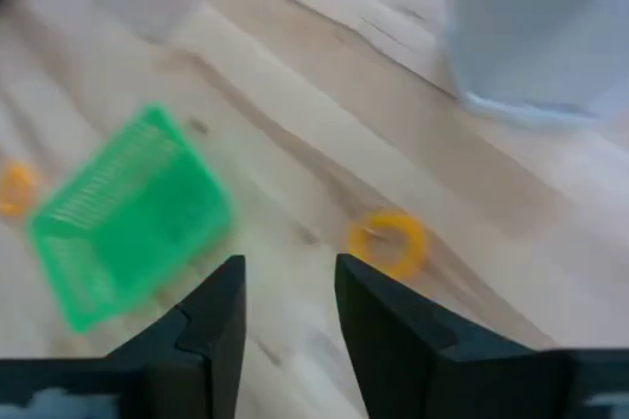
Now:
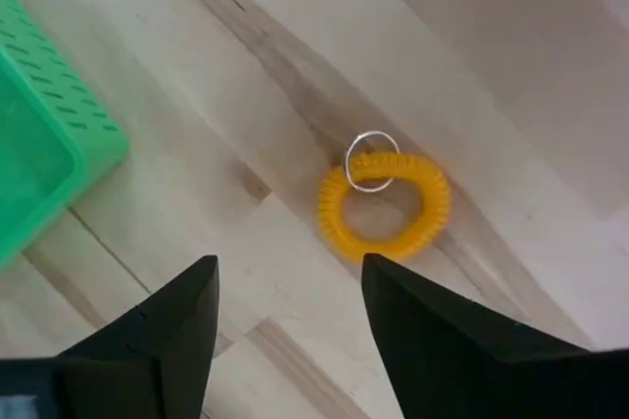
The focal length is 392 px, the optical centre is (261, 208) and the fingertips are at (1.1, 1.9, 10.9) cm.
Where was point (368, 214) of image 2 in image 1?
[380, 251]
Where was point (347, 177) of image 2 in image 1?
[366, 231]
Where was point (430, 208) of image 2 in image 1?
[415, 243]
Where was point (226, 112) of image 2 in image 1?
[294, 199]
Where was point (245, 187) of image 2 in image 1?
[304, 238]
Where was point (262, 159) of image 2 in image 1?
[314, 224]
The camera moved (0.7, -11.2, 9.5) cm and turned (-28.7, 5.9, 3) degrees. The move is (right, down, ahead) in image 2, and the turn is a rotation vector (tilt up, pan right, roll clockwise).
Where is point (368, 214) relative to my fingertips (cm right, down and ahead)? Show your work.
In image 1: (380, 251)
Lens distortion: small
Corrected for the turn = (380, 251) rotated by (28.7, -5.9, -3) degrees = (341, 42)
Parallax in y = 42 - 214 = -172 px
Pixels from centre = 42 - 208 = -166 px
Depth = (focal length · move down - pixels from centre · move ahead) / parallax = (392 · (-11.2) - (-166) · 9.5) / (-172) = (-4390.4 - (-1577)) / (-172) = -2813.4 / (-172) = 16.4 cm
Right of the camera = (x - centre x) · depth / focal length = (368 - 261) · 16.4 / 392 = 4.5 cm
Down from the camera = (y - centre y) · depth / focal length = (214 - 208) · 16.4 / 392 = 0.3 cm
Offset = (right, down, depth) - fingertips = (4.5, 0.3, 16.4) - (1.1, 1.9, 10.9) = (3.4, -1.6, 5.5) cm
Would the fingertips close on that exact spot? no
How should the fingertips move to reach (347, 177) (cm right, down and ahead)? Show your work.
In image 1: (366, 231)
Lens distortion: small
Corrected for the turn = (366, 231) rotated by (28.7, -5.9, -3) degrees = (327, 19)
Parallax in y = 19 - 177 = -158 px
Pixels from centre = 19 - 208 = -189 px
Depth = (focal length · move down - pixels from centre · move ahead) / parallax = (392 · (-11.2) - (-189) · 9.5) / (-158) = (-4390.4 - (-1795.5)) / (-158) = -2594.9 / (-158) = 16.4 cm
Right of the camera = (x - centre x) · depth / focal length = (347 - 261) · 16.4 / 392 = 3.6 cm
Down from the camera = (y - centre y) · depth / focal length = (177 - 208) · 16.4 / 392 = -1.3 cm
Offset = (right, down, depth) - fingertips = (3.6, -1.3, 16.4) - (1.1, 1.9, 10.9) = (2.5, -3.2, 5.5) cm
Would the fingertips close on that exact spot? no
